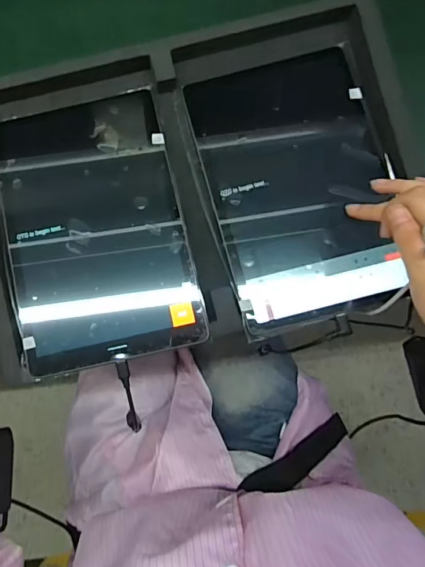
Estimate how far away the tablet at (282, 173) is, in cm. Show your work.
Edge pixels: (267, 63), (335, 314)
Physical size ≈ 24.9 cm
Size in pixels = sqrt((335 - 267)^2 + (314 - 63)^2) = 260 px
Focal length ≈ 440 px
Depth = focal length * physical size / size in pixels = 440 * 24.9 / 260 = 42.1 cm
